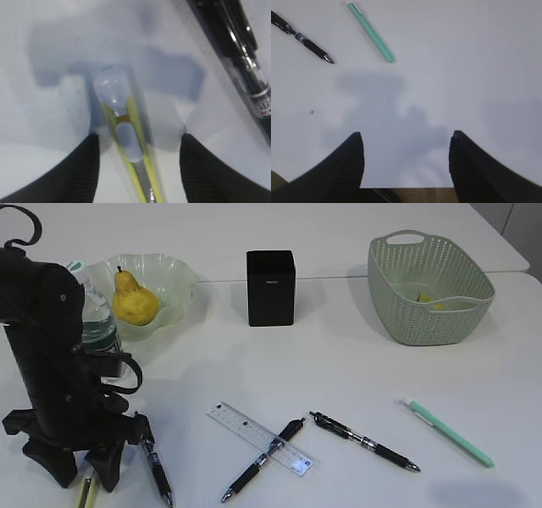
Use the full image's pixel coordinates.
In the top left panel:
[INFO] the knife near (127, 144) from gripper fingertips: 1.5 cm.
